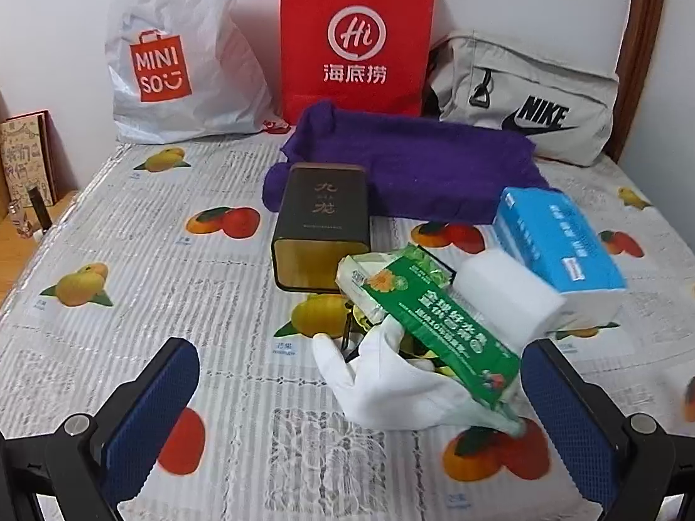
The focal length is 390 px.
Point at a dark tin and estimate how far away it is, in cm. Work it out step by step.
Position in the image: (320, 226)
Opposite edges: (275, 227), (369, 229)
Apparent span = sqrt((369 - 275)**2 + (229 - 227)**2) = 94 px
Real span ~ 7.8 cm
Distance = focal length * real span / apparent span = 390 * 7.8 / 94 = 32.4 cm
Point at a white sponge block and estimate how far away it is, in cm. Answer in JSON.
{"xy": [511, 307], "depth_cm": 26.1}
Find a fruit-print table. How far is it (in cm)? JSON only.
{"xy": [147, 260], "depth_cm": 34.5}
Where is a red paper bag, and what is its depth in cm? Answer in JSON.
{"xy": [358, 36], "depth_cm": 52.0}
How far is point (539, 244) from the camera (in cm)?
33.0
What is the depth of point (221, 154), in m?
0.513
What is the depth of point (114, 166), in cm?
47.5
